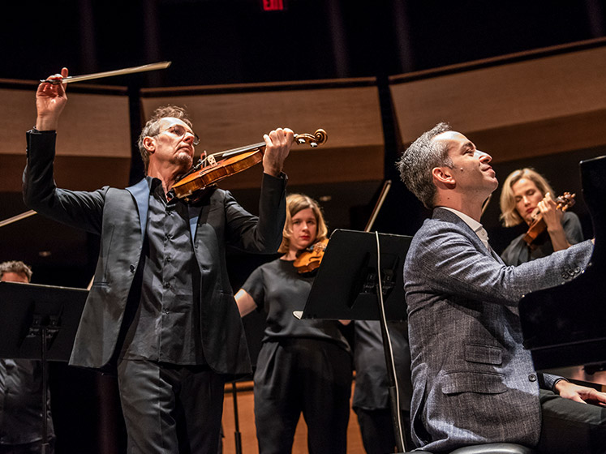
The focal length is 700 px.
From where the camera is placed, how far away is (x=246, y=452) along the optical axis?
16.5ft

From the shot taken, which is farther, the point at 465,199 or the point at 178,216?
the point at 178,216

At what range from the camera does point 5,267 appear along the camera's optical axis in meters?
4.70

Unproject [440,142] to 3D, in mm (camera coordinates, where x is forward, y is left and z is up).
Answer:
(2067, -409, 253)

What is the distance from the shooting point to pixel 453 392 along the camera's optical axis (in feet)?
5.49

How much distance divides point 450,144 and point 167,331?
1.02 m

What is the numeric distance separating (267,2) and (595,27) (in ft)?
13.3

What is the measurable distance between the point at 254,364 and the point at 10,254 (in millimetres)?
5298

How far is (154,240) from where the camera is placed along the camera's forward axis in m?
2.28

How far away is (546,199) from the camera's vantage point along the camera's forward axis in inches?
123

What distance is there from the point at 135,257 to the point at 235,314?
14.6 inches

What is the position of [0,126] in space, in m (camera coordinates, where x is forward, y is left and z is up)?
(6.46, 2.79, 0.93)

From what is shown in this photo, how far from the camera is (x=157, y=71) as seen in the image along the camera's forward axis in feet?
26.6

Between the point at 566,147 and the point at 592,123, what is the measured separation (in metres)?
0.32

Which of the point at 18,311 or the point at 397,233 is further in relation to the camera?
the point at 397,233

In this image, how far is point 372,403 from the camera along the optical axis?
12.8 feet

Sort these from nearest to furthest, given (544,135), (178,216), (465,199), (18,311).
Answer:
(465,199)
(178,216)
(18,311)
(544,135)

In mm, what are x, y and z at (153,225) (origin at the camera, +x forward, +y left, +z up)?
(2314, 495, 4)

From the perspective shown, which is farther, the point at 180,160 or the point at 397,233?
the point at 397,233

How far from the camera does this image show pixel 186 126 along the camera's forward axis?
262cm

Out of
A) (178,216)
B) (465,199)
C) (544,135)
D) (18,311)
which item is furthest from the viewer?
(544,135)

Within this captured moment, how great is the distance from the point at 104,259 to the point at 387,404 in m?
2.19

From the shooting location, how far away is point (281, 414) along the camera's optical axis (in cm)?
333
